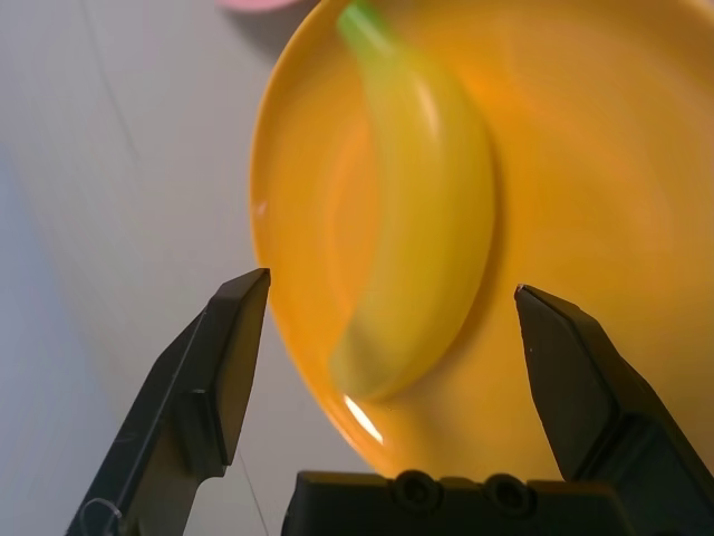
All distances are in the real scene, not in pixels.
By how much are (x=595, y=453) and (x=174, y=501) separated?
0.262 feet

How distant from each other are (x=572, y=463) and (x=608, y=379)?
0.88 inches

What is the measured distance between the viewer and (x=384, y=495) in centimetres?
6.0

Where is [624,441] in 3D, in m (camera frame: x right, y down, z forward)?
(0.050, 0.032, 0.081)

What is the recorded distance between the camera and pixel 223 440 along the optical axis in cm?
8.8

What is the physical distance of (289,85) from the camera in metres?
0.183

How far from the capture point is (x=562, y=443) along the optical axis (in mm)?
98

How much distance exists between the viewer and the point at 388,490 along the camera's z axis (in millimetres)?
61

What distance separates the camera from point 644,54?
0.108m

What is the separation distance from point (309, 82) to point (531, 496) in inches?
6.61

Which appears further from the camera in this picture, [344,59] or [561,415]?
[344,59]

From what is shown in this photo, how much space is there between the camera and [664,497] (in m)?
0.073

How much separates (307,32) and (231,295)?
0.365 feet

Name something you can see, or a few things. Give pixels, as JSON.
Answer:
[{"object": "yellow plate", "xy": [602, 168]}]

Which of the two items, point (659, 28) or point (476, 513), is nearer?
point (476, 513)

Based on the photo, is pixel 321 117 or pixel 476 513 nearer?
pixel 476 513

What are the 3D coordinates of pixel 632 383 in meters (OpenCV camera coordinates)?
(0.053, 0.022, 0.084)

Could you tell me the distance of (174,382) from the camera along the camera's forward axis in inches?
3.18
